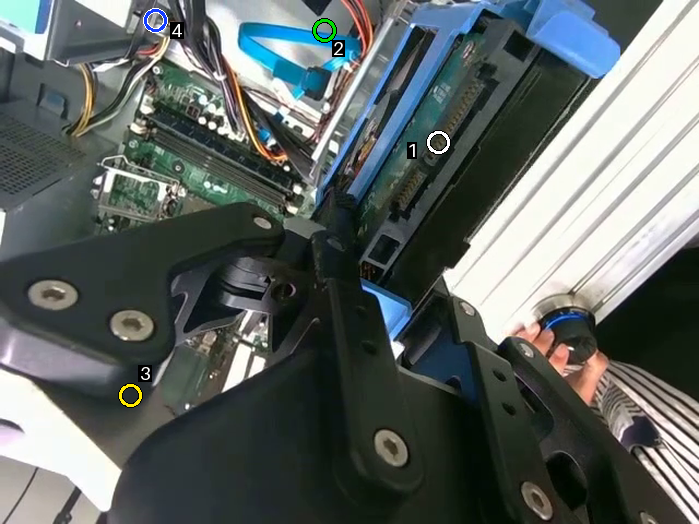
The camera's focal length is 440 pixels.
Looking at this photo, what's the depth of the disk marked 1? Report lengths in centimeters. 11.5 cm
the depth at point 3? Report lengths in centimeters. 6.5 cm
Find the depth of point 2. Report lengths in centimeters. 35.7 cm
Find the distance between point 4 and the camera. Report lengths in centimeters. 31.3 cm
